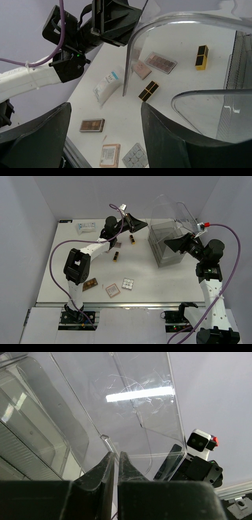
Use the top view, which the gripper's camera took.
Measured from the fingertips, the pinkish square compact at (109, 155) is 17.7 in away.
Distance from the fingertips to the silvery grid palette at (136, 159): 15.4 in.
